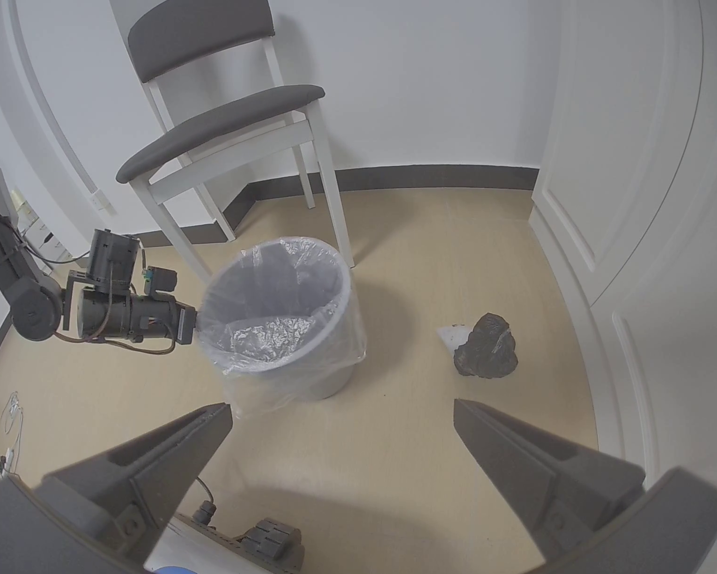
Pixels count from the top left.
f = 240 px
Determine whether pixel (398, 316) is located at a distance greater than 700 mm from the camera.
Nope
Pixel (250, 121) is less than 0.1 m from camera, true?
Nope
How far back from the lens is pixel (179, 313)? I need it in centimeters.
27.0 cm
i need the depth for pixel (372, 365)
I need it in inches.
19.0 in
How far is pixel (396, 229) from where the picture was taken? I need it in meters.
0.738 m
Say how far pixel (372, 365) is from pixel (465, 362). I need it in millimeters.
183 mm
